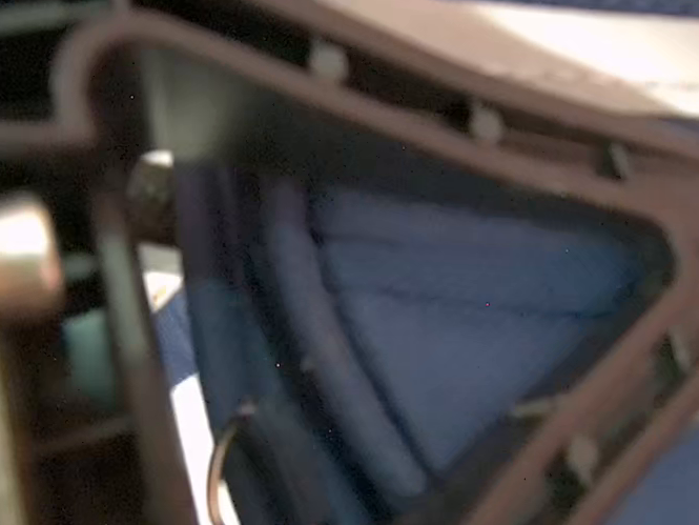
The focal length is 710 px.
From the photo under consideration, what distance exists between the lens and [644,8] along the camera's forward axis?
0.08 m

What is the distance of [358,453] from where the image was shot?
0.09 meters

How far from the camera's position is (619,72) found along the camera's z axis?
0.08m

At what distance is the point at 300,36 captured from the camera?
69 millimetres
